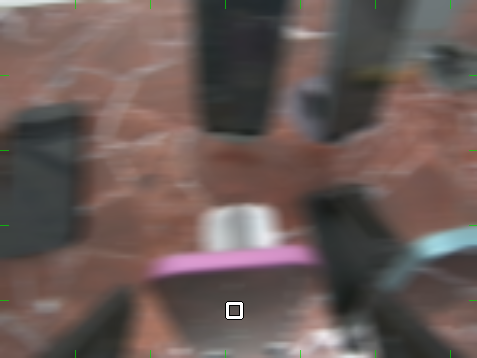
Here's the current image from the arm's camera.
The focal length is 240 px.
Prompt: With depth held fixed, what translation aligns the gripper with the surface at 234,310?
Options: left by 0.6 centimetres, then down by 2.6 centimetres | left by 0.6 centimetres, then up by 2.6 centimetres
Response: left by 0.6 centimetres, then down by 2.6 centimetres

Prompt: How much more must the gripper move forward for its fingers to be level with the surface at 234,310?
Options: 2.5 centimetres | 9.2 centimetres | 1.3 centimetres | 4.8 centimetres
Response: 1.3 centimetres

